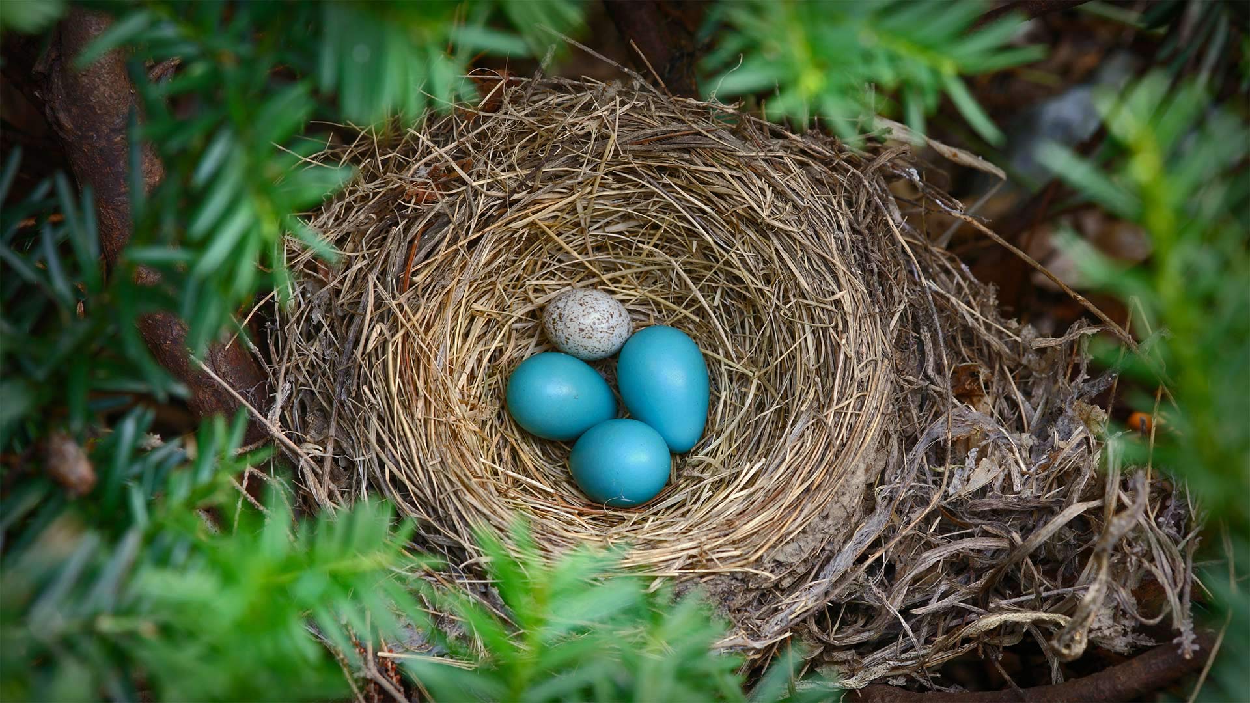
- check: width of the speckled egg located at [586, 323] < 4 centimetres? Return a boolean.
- True
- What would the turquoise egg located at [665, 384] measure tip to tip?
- 2.9 centimetres
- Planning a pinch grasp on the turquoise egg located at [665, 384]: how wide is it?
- 2.0 centimetres
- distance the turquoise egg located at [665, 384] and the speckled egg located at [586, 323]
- 2.2 centimetres
